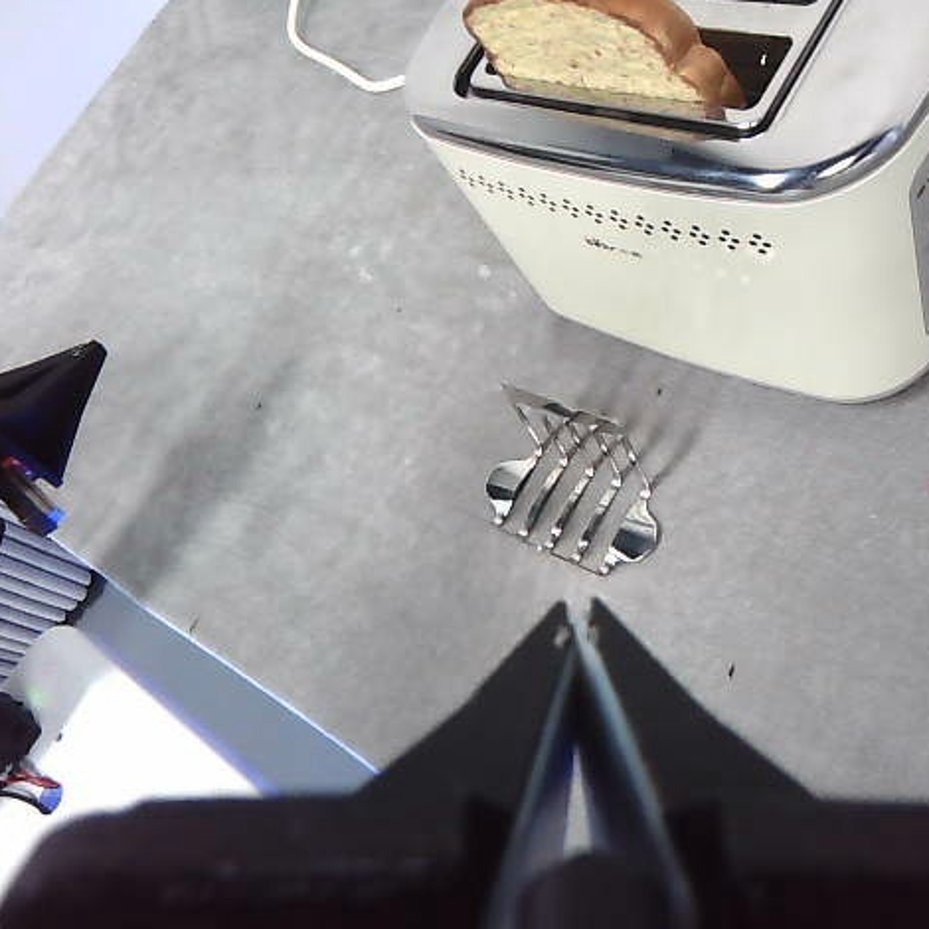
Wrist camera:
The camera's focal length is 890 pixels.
[request] Looking at the image, is the toaster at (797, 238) situated on the gripper's left or right?
[reply] right
[request] How much approach distance remains between the fingertips and the bread (centimetres)? Digits only.
[reply] 26.6
[request] Along the line the hand is pointing, how far ahead of the fingertips does the toaster lie (centimetres)? Digits only.
[reply] 24.2
[request] The bread relative to the end effector axis, up/down, as seen from the wrist camera (centimetres)? Digits only. Count up as positive.
[reply] 9.5
